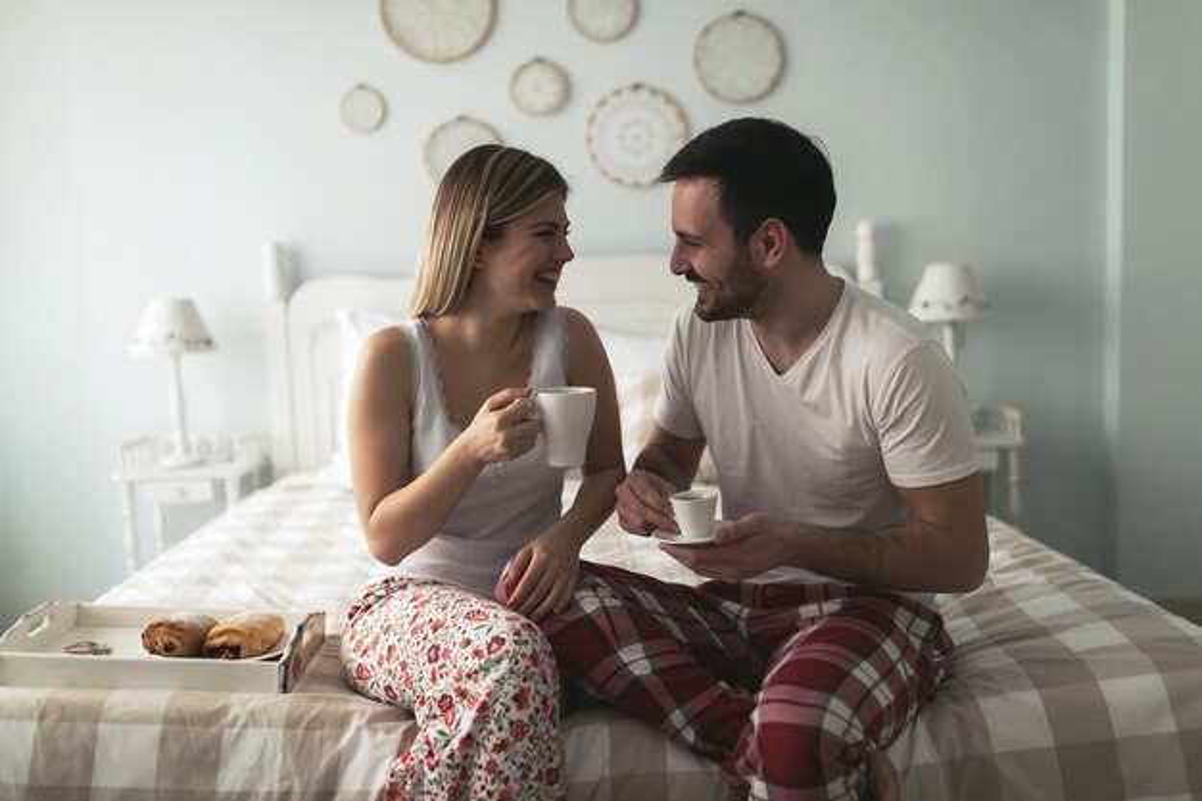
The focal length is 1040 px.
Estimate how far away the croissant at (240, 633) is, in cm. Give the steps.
Endpoints: (205, 638), (286, 633)
True size ~ 10.8 cm
Apparent size = sqrt((286 - 205)**2 + (638 - 633)**2) = 81 px
Depth = focal length * true size / apparent size = 1040 * 10.8 / 81 = 138.7 cm
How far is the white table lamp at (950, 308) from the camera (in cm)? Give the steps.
Endpoints: (932, 262), (955, 362)
True size ~ 29.5 cm
Apparent size = sqrt((955 - 932)**2 + (362 - 262)**2) = 103 px
Depth = focal length * true size / apparent size = 1040 * 29.5 / 103 = 297.9 cm
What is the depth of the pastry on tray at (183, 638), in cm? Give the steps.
Endpoints: (143, 626), (214, 626)
True size ~ 9.5 cm
Apparent size = 214 - 143 = 71 px
Depth = focal length * true size / apparent size = 1040 * 9.5 / 71 = 139.2 cm
